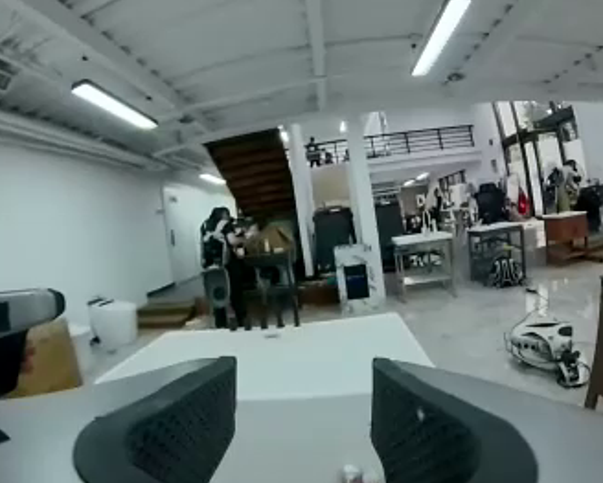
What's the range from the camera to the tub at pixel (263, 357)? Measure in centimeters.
127.9 cm
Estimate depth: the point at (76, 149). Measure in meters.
2.848 m
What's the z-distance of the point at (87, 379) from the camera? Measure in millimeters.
2152 mm
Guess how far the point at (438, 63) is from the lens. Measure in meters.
2.850 m
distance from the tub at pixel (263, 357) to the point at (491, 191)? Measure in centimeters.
486.2 cm
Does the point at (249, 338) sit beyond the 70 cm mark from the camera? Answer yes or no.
yes
